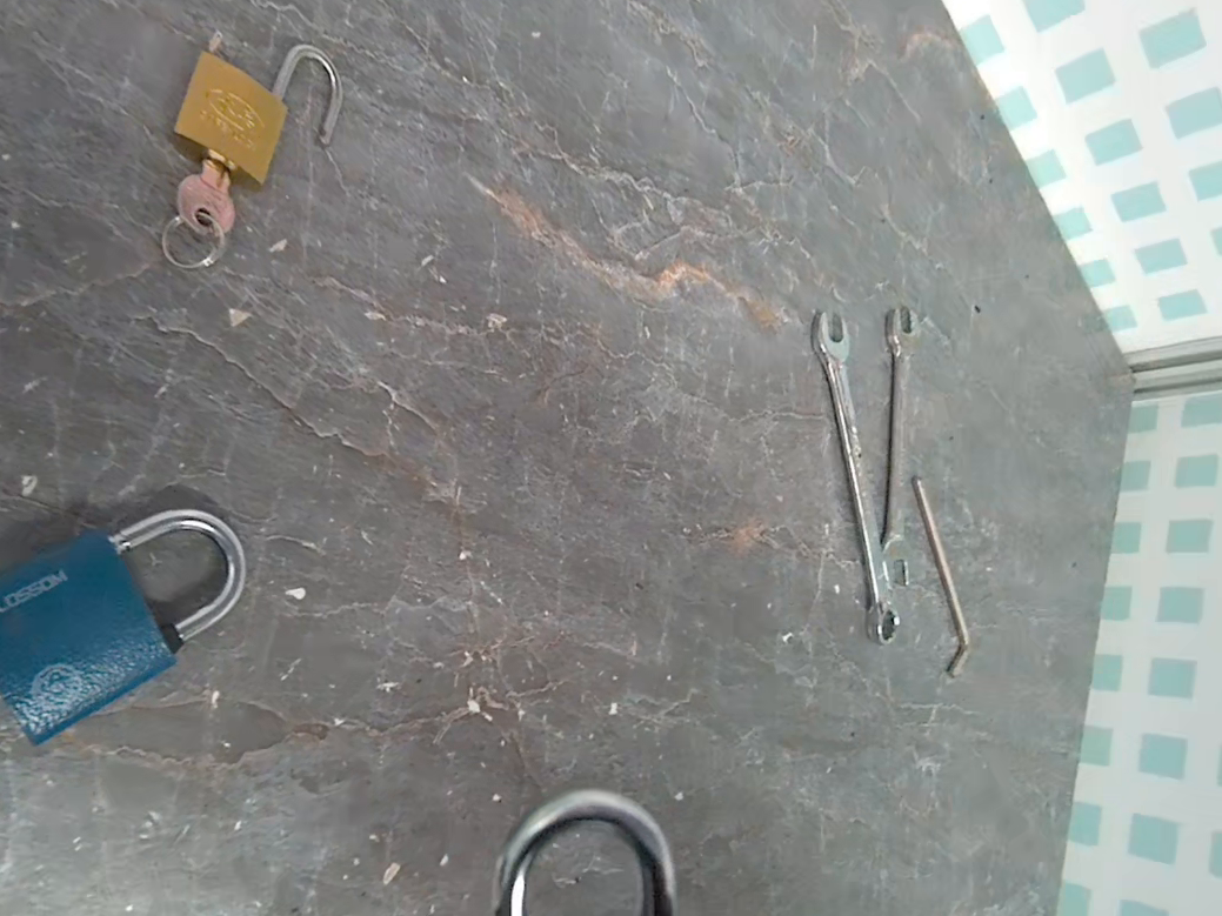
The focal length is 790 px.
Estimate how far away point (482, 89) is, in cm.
28.0
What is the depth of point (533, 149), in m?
0.293
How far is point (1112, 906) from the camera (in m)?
0.592
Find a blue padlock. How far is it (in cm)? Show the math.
Position in the image: (59, 627)
Endpoints: (74, 541), (152, 677)
Apparent span = sqrt((152 - 74)^2 + (677 - 541)^2) = 157 px
True span: about 3.6 cm
Depth = focal length * true span / apparent span = 790 * 3.6 / 157 = 18.1 cm
